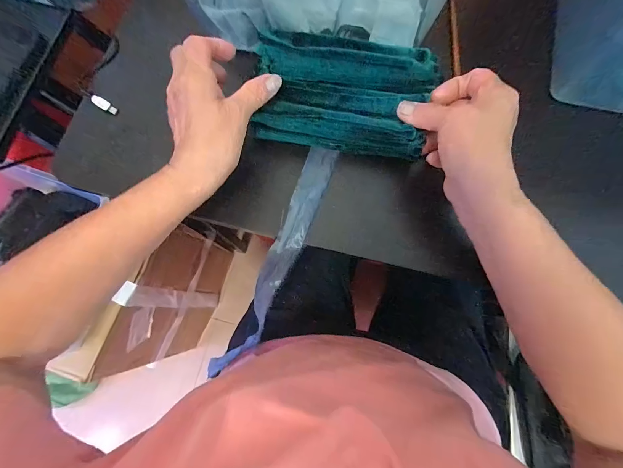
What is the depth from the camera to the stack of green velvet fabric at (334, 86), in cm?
30.8
